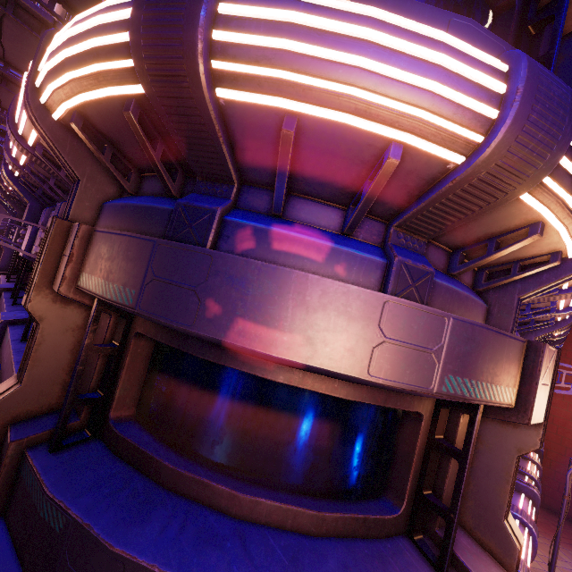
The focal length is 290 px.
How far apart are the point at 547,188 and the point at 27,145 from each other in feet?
20.2

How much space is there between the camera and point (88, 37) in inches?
85.1

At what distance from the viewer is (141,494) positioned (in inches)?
101

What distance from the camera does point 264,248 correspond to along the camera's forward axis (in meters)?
2.46

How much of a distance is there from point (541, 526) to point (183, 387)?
69.0 feet

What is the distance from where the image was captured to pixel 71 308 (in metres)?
3.30

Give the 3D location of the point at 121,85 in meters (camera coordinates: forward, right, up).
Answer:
(2.20, -1.26, 1.54)

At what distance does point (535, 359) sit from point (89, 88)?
15.0 ft

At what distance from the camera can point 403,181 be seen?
2266 mm

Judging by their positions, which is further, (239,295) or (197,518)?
(197,518)

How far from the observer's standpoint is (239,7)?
174 centimetres

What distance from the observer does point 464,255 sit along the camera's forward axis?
3.03 meters

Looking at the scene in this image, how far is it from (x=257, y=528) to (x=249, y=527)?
7 centimetres

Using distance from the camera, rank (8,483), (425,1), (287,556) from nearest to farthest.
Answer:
(287,556), (8,483), (425,1)

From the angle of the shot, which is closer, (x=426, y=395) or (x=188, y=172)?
(x=426, y=395)

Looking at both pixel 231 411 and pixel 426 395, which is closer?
pixel 426 395

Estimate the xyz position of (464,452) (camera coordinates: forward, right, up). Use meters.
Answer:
(2.69, 1.68, -1.57)

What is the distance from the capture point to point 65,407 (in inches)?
114

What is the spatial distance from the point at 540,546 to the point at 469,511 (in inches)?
636

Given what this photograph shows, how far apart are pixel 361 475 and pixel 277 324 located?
1.99 meters

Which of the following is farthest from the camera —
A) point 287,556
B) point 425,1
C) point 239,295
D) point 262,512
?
point 425,1

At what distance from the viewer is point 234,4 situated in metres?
1.78

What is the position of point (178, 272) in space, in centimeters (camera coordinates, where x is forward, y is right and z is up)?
(231, -87, 11)
